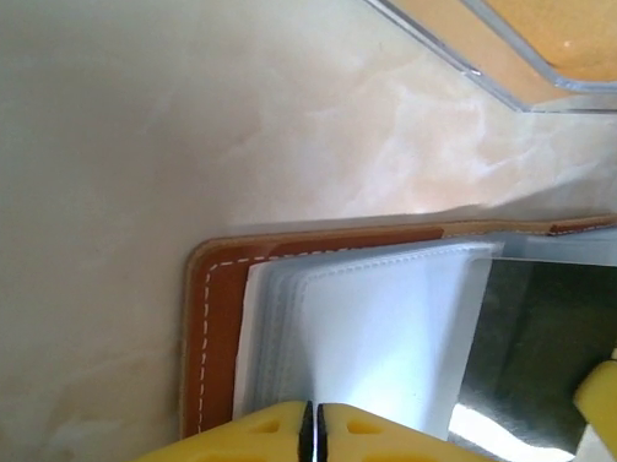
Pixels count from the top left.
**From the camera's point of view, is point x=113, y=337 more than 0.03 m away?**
Yep.

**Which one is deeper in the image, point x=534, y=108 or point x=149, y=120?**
point x=534, y=108

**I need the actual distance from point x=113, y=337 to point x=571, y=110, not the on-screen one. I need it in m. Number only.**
0.119

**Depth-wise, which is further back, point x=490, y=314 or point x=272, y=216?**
point x=490, y=314

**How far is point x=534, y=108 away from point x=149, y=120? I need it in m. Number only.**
0.088

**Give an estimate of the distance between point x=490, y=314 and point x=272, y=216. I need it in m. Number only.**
0.067

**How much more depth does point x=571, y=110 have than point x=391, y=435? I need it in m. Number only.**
0.049

